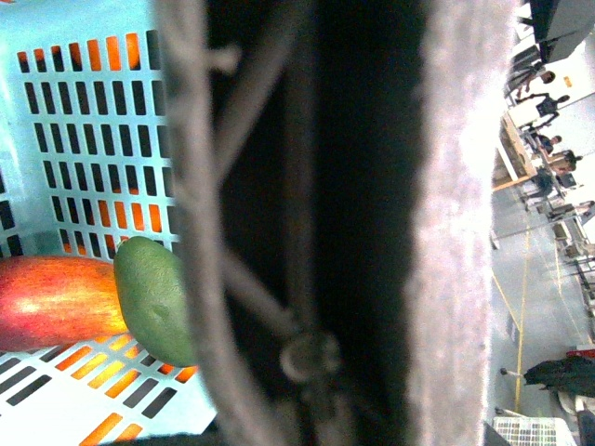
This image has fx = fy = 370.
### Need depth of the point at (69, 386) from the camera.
The depth is 22.8 cm.

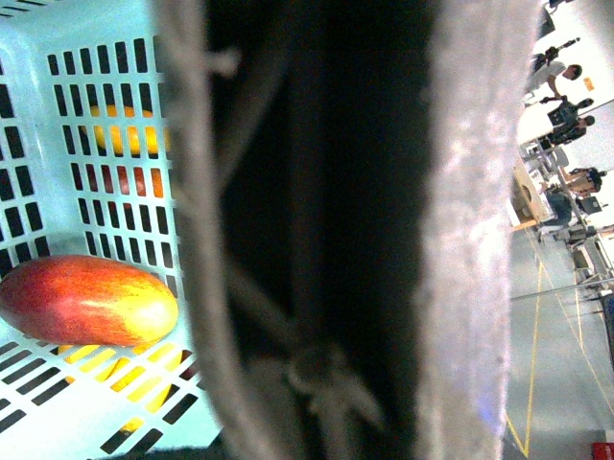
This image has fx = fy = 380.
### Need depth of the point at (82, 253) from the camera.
The depth is 33.2 cm.

